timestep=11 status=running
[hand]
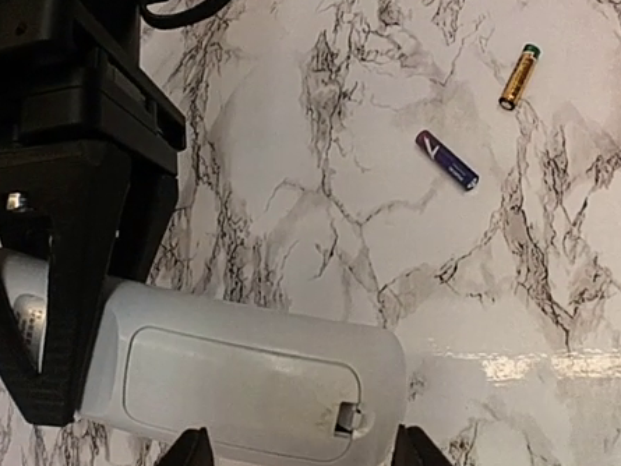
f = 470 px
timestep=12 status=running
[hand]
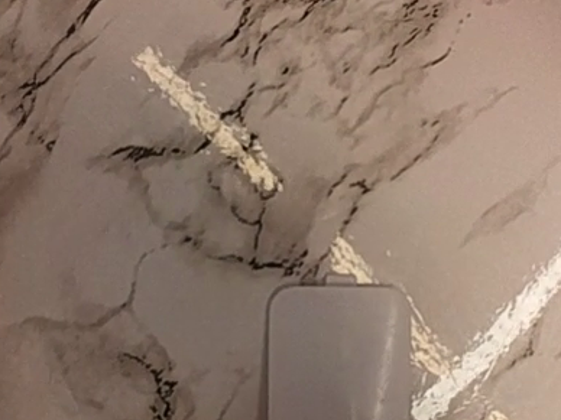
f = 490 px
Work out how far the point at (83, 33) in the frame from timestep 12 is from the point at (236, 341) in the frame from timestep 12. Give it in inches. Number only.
2.9
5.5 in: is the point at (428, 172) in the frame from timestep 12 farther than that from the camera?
no
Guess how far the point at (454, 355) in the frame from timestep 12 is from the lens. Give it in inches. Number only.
3.6
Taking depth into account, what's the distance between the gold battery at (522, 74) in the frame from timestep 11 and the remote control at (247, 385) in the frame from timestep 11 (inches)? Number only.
8.8
